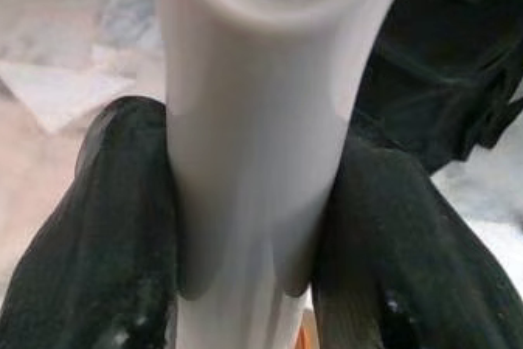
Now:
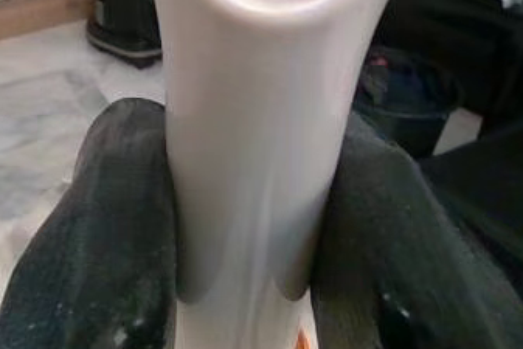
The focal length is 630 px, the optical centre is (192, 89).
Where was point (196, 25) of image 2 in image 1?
moved
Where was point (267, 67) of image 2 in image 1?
moved
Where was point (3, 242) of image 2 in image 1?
out of view
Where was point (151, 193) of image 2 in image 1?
on the gripper
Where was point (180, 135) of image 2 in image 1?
on the gripper
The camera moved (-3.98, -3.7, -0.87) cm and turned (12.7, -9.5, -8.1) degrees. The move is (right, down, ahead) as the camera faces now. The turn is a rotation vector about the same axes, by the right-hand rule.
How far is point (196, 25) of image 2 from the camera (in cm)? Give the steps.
Same point in image 1: it moved, so can't triangulate
Depth by eye ~ 6.3 cm
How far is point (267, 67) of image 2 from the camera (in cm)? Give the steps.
Same point in image 1: it moved, so can't triangulate
Depth by eye ~ 6.2 cm
